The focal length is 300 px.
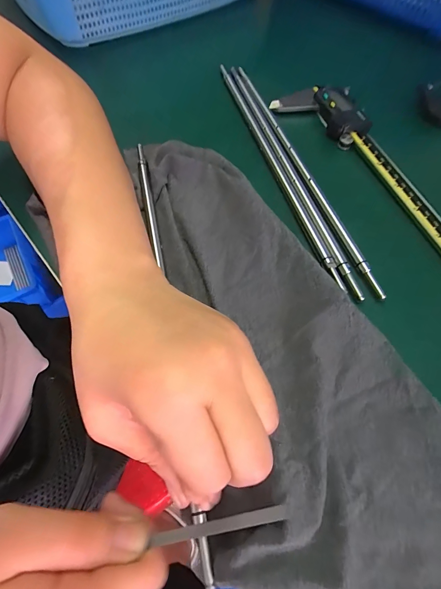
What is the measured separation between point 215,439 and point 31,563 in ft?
0.296

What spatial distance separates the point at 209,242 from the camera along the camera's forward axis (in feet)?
0.678

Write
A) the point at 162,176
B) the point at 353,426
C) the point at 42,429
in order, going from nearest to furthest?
the point at 353,426 → the point at 162,176 → the point at 42,429

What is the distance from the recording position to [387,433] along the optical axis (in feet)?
0.501

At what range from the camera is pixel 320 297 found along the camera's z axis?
177 mm

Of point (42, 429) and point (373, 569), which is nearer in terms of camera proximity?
point (373, 569)

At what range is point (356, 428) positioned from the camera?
0.154 meters

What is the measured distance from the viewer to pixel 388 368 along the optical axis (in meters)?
0.165

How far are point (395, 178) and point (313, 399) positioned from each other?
18.7 centimetres

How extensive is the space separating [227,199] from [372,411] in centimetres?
16.2

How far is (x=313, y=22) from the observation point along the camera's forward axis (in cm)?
45.3

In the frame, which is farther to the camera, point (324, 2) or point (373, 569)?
point (324, 2)

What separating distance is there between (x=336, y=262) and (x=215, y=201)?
0.096m

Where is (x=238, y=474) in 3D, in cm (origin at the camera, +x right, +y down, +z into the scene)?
(0.7, 6.6, 11.1)

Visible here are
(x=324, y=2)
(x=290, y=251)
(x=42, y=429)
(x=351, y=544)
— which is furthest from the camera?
(x=324, y=2)

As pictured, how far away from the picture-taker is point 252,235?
0.202 m

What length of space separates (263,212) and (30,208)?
16.9 cm

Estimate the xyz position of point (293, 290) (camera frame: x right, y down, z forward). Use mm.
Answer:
(45, -3, 185)

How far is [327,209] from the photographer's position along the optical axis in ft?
0.709

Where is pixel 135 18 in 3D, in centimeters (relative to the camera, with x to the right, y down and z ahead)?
(-9.3, -30.2, 32.7)

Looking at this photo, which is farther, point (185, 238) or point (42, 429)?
point (42, 429)

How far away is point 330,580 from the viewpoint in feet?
0.395

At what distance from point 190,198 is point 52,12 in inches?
10.39
